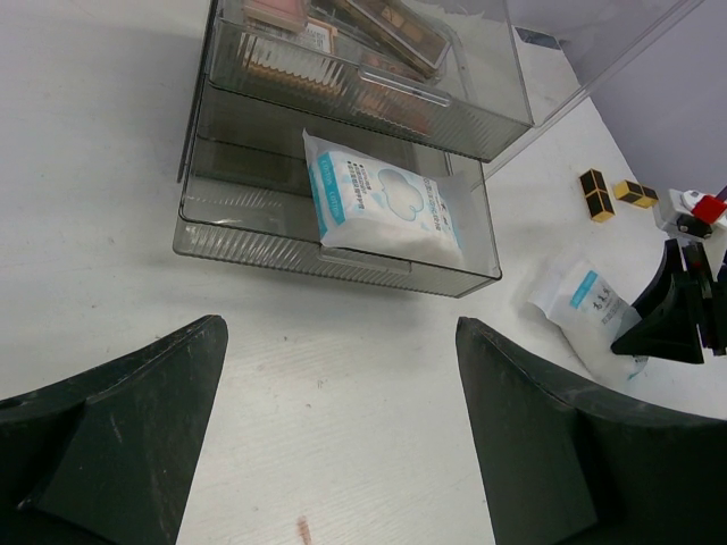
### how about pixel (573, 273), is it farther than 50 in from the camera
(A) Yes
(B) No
B

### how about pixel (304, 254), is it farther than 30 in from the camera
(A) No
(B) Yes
A

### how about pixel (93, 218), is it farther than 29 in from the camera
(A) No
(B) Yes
A

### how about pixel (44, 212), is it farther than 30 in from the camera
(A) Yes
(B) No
B

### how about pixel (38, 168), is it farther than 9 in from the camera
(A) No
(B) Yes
B

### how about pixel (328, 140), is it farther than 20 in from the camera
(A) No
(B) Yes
A

